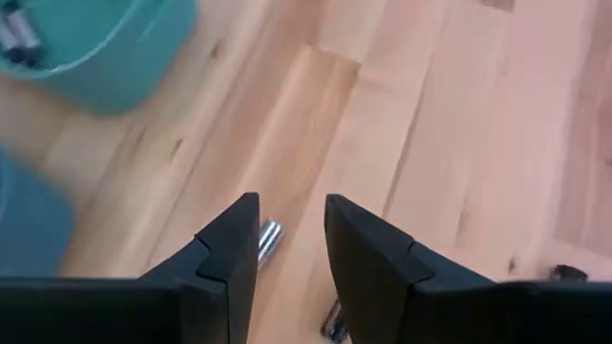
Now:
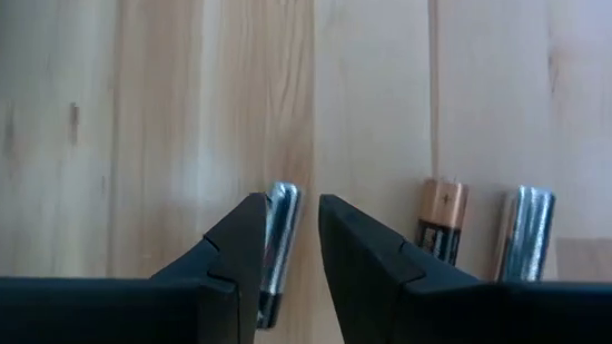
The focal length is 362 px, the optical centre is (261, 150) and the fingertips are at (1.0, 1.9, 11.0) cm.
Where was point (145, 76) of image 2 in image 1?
[225, 138]
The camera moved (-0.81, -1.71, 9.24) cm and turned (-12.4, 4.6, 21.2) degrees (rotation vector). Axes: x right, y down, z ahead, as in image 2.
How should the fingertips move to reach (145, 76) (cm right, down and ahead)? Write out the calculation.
Same point in image 1: (225, 138)
Lens distortion: small
With the camera's turn undone = (225, 138) rotated by (12.4, -4.6, -21.2) degrees = (178, 79)
Disparity in x = 178 - 145 = 33 px
Pixels from centre = 178 - 261 = -83 px
Depth = (focal length * move right - pixels from centre * move ahead) / disparity = (362 * (-0.81) - (-83) * 9.24) / 33 = (-293.22 - (-766.92)) / 33 = 473.7 / 33 = 14.4 cm
Right of the camera = (x - centre x) * depth / focal length = (145 - 261) * 14.4 / 362 = -4.6 cm
Down from the camera = (y - centre y) * depth / focal length = (76 - 150) * 14.4 / 362 = -2.9 cm
Offset = (right, down, depth) - fingertips = (-4.6, -2.9, 14.4) - (1.0, 1.9, 11.0) = (-5.6, -4.8, 3.4) cm
Between the fingers? no
